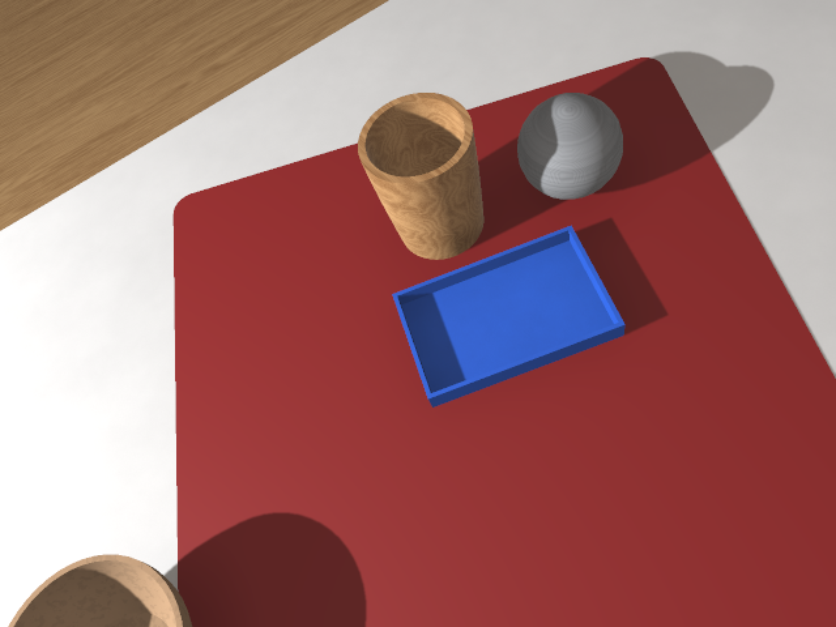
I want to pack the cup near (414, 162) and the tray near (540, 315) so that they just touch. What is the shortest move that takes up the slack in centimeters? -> 1.9
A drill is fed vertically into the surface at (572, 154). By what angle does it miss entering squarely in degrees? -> 50
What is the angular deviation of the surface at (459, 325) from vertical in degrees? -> 90
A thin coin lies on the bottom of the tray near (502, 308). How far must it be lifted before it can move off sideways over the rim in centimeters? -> 1.2
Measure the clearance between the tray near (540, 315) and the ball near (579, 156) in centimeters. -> 1.8
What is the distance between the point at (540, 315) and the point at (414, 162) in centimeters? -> 13.3
